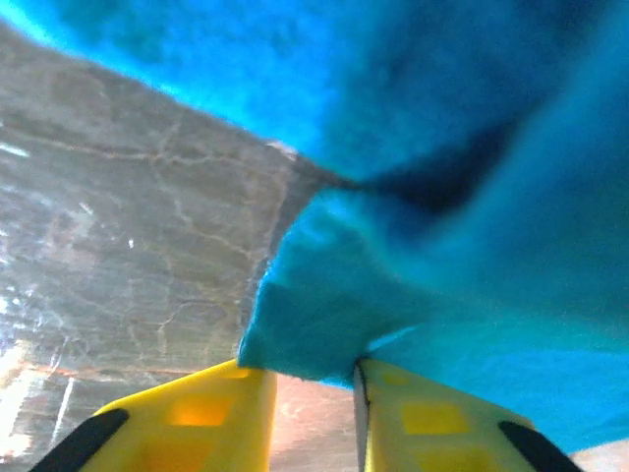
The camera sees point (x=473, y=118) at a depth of 1.7 in.
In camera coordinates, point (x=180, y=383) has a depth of 3.1 in.
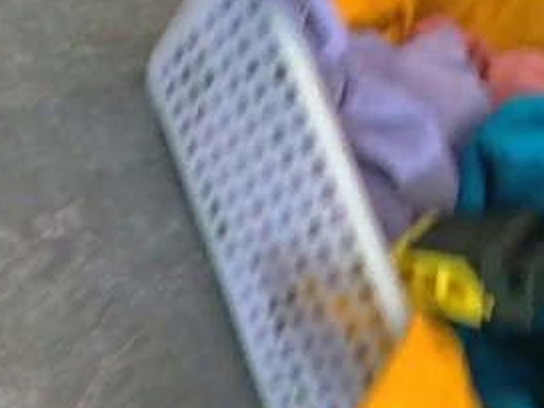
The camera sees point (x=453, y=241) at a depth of 11.9 in.
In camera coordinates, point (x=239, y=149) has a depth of 13.9 in.
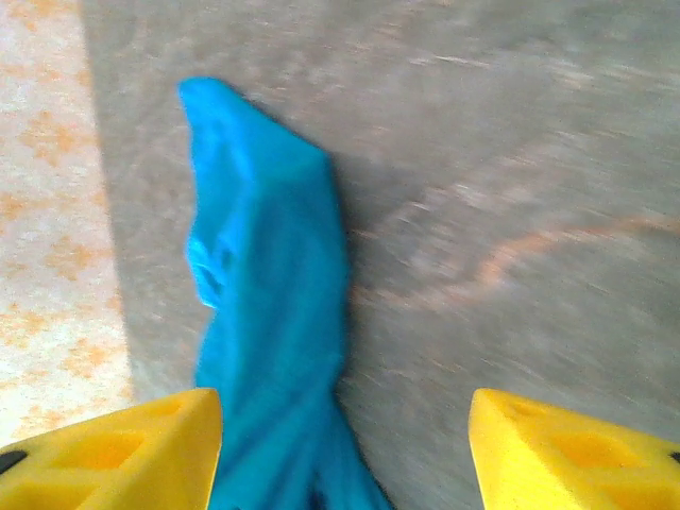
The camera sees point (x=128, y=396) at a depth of 23.7 in.
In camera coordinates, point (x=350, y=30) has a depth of 6.9 in.
